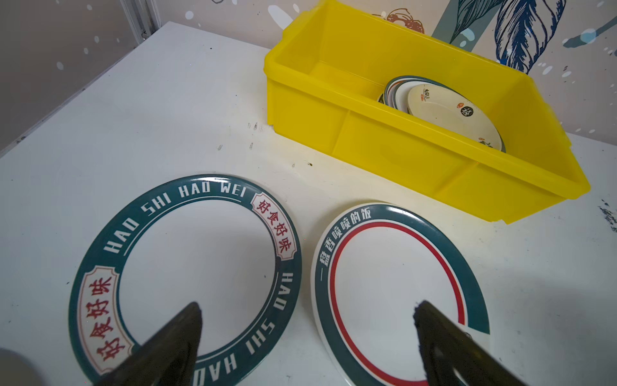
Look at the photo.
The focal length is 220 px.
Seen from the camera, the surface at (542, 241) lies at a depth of 302 millimetres.
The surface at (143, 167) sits 251 millimetres from the camera.
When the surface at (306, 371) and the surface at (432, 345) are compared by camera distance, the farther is the surface at (306, 371).
